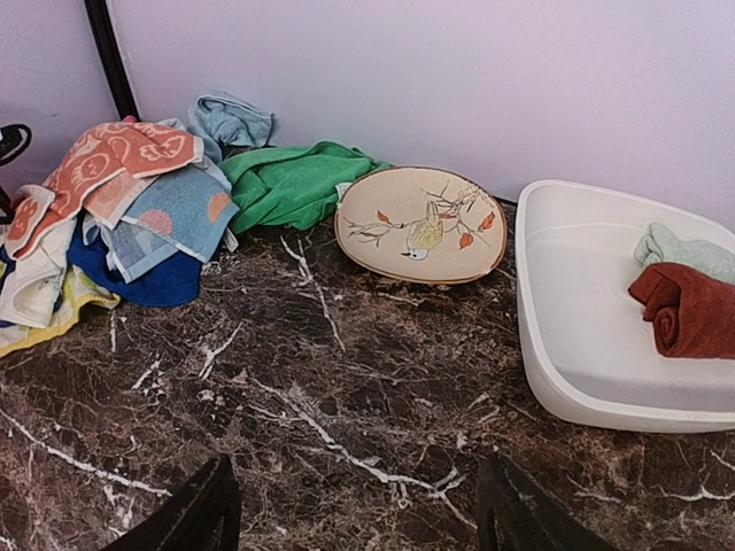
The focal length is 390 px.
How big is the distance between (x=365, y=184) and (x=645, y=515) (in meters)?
0.472

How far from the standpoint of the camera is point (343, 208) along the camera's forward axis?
1.475 ft

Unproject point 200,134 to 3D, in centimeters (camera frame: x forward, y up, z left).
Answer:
(56.1, 22.3, 24.7)

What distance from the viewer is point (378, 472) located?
0.929ft

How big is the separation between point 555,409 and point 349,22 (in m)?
0.486

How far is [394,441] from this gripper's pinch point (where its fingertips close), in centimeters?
22.4

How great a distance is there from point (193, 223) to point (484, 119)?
0.378 meters

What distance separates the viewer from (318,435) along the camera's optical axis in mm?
304

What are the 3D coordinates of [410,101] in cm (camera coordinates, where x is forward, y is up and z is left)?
(48.3, 23.1, -7.1)

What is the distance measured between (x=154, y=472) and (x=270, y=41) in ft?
1.789

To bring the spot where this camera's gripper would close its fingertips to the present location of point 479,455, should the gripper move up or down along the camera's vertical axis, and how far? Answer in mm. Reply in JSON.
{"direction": "down", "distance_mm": 94}

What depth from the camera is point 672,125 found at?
0.346 meters

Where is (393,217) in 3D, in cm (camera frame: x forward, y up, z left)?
(46.0, 6.9, -4.3)

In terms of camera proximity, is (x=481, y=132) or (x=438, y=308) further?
(x=481, y=132)

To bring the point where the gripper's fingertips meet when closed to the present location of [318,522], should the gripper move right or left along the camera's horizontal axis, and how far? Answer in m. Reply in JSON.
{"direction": "left", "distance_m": 0.029}

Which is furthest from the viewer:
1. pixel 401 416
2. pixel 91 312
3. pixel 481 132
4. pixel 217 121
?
pixel 217 121

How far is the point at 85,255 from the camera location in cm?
39.2

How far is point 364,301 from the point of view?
0.394 meters

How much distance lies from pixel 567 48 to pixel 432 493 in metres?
0.468

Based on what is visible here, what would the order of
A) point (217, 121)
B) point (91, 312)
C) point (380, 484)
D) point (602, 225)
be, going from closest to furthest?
1. point (380, 484)
2. point (91, 312)
3. point (602, 225)
4. point (217, 121)

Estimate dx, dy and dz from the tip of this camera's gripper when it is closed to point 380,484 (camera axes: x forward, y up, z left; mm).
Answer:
(183, -110, -18)

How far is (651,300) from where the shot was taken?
13.74 inches

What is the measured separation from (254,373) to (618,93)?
501 mm

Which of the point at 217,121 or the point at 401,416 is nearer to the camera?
the point at 401,416

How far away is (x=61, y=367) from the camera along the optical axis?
33.4 cm

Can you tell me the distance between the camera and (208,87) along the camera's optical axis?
58.5 centimetres
